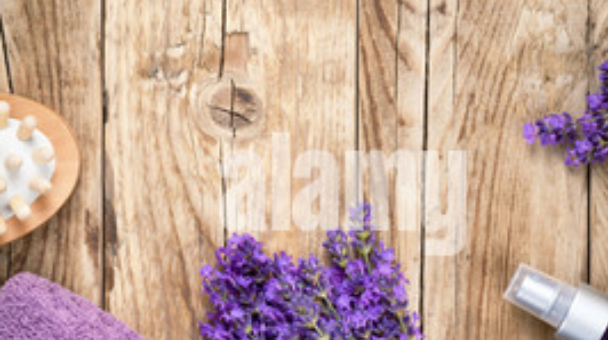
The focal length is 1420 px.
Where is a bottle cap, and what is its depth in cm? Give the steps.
Location: (563, 306)
Edges: (513, 279), (604, 329)
Apparent size = √((604 - 513)² + (329 - 279)²) = 104 px
True size ≈ 5.3 cm
Depth = focal length · true size / apparent size = 1420 · 5.3 / 104 = 72.4 cm
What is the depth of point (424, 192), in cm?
77.5
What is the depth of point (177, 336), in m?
0.77
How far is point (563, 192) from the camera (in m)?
0.78
